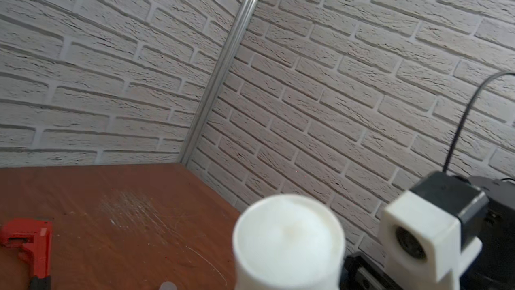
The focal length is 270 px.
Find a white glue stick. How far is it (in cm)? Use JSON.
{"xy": [288, 233], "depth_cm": 5.9}
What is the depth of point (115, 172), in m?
0.684
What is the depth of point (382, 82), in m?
0.710
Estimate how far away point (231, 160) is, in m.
0.897
